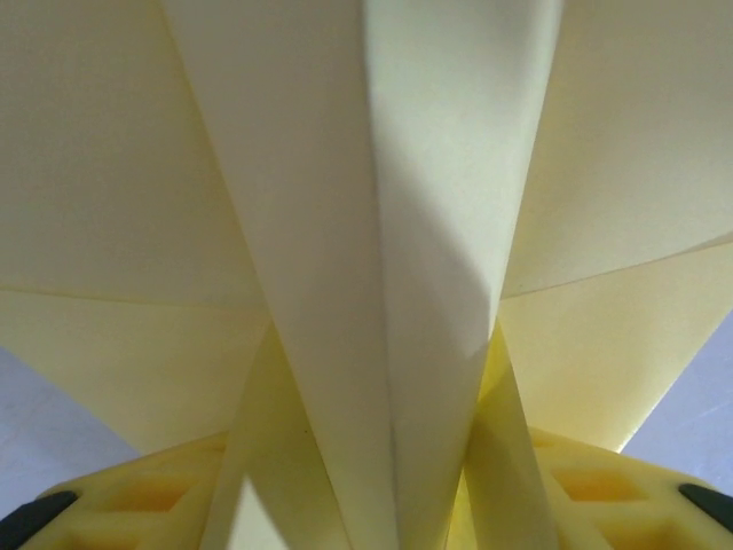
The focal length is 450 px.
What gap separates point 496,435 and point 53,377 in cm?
8.6

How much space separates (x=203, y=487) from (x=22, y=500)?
0.191 feet

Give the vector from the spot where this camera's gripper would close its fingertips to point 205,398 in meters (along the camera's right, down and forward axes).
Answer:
(-0.036, -0.009, 0.001)

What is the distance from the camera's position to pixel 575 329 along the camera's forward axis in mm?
92

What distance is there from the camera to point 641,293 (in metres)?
0.090

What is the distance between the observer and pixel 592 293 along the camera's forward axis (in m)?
0.090

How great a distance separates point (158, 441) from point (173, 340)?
0.076 feet

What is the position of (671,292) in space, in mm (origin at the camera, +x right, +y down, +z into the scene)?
(62, 4, 90)

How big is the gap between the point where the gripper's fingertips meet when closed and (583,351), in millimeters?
48

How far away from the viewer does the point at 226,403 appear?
3.74 inches

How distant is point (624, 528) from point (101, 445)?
0.309ft

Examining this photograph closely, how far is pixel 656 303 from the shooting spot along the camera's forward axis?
9.1cm

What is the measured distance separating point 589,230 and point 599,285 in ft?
0.042

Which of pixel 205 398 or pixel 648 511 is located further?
pixel 205 398

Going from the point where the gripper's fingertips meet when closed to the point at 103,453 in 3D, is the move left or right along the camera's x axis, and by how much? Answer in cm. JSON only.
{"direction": "left", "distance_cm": 5.6}

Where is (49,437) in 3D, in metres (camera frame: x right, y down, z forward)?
(-0.064, 0.033, 0.090)

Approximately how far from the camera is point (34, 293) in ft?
0.277

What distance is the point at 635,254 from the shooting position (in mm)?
86

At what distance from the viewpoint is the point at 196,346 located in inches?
3.60

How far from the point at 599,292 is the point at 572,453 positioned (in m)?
0.033

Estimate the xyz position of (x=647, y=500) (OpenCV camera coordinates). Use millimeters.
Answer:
(39, 31, 61)

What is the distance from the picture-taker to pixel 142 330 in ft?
0.294

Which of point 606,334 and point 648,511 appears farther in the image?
point 606,334
